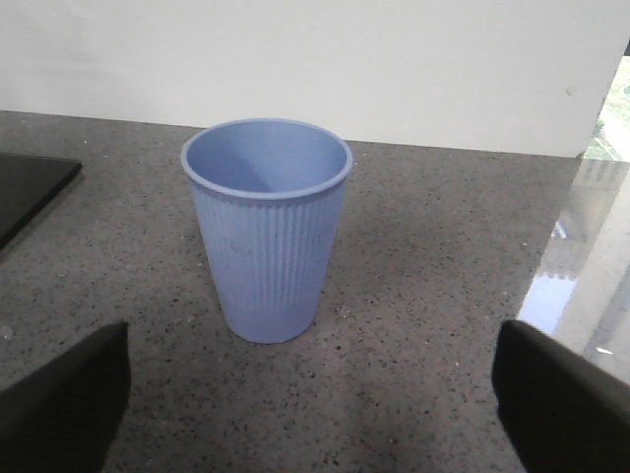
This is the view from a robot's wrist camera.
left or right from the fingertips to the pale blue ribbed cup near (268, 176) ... Left
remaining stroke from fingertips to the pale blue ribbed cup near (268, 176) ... 169 mm
